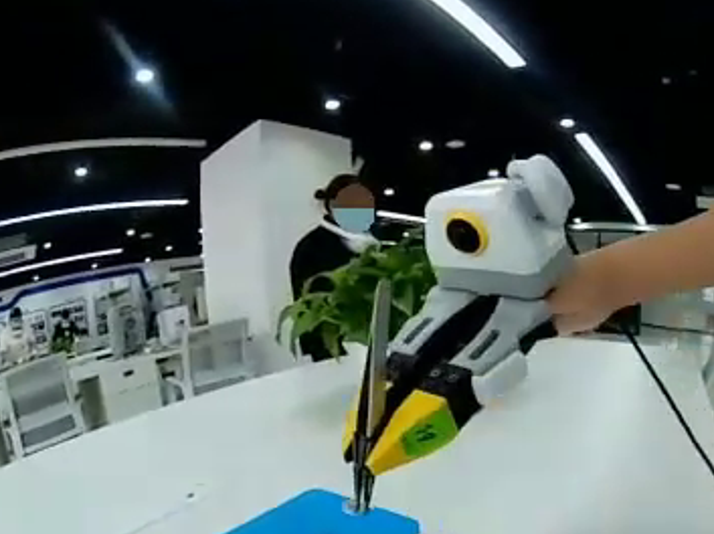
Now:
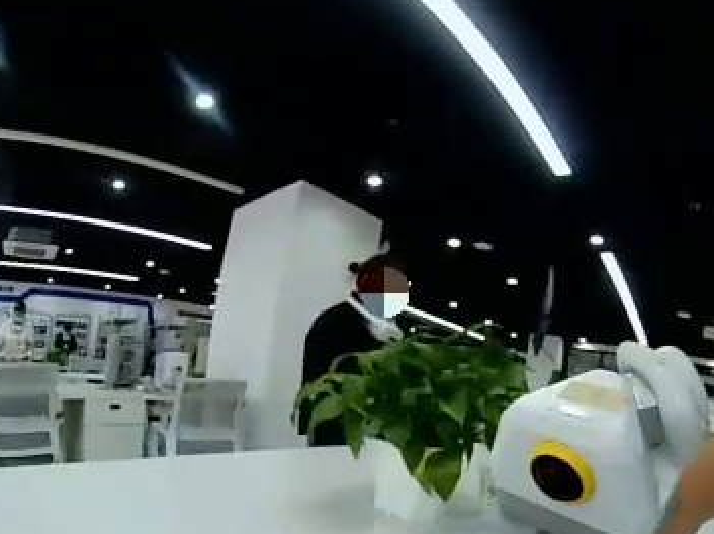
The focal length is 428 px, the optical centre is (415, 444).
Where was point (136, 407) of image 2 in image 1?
[148, 368]
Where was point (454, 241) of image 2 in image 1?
[425, 145]
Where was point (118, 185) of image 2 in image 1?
[80, 172]
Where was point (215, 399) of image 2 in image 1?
[222, 341]
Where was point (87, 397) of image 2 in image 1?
[101, 372]
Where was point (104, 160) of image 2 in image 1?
[60, 155]
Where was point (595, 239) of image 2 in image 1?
[566, 122]
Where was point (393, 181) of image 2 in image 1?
[350, 100]
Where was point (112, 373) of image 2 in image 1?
[118, 344]
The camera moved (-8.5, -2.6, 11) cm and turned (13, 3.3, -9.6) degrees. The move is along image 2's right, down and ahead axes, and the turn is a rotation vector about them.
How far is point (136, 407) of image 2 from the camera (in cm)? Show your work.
In image 1: (148, 368)
Lens distortion: too large to triangulate
Estimated depth ≈ 213.6 cm
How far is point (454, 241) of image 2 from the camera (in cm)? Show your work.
In image 1: (425, 145)
Lens distortion: too large to triangulate
Estimated depth ≈ 426.8 cm
